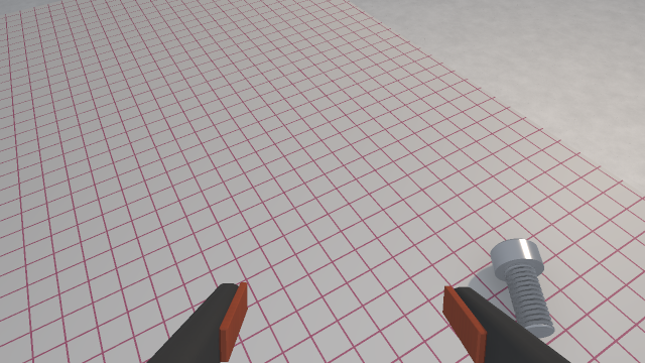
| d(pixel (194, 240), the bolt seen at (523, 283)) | 239 millimeters. |
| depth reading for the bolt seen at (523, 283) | 260 millimeters. |
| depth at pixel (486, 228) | 318 millimeters. |
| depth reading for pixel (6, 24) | 606 millimeters. |
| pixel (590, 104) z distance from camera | 1443 millimeters. |
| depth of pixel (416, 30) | 1859 millimeters. |
